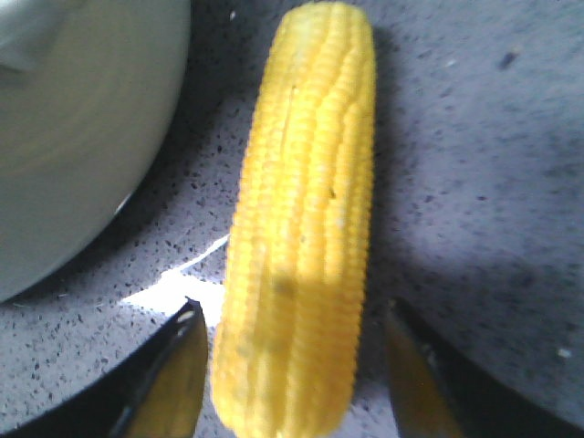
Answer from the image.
Q: What's farther from the viewpoint: the surface at (524,105) or the surface at (255,213)?
A: the surface at (524,105)
B: the surface at (255,213)
A: A
Q: What's farther from the viewpoint: the surface at (279,316) or the surface at (204,166)?
A: the surface at (204,166)
B: the surface at (279,316)
A: A
Q: Tell me the distance from the viewpoint to the surface at (424,53).
A: 3.8 centimeters
B: 6.5 centimeters
C: 11.0 centimeters
D: 18.8 centimeters
A: D
Q: what is distance between the surface at (524,105) and the surface at (255,213)
A: 24.9 centimeters
B: 5.5 centimeters
C: 52.8 centimeters
D: 11.7 centimeters
A: D
